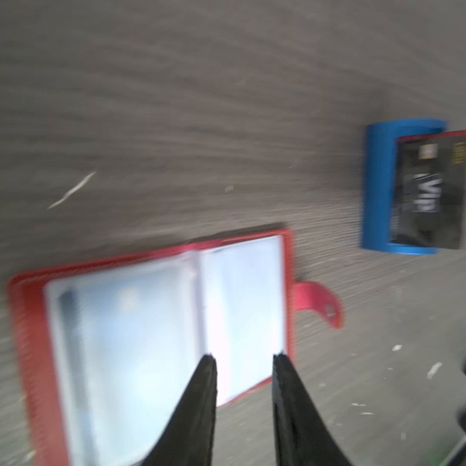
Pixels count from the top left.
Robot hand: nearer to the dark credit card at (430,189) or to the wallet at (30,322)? wallet
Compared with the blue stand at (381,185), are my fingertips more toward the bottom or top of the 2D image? bottom
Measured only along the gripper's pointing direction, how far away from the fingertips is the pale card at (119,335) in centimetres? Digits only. 3.2
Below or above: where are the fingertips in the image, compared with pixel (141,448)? above
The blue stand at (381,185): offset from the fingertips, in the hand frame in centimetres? right 12.2, up 1.8, forward 14.7
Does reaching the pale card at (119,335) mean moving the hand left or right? left
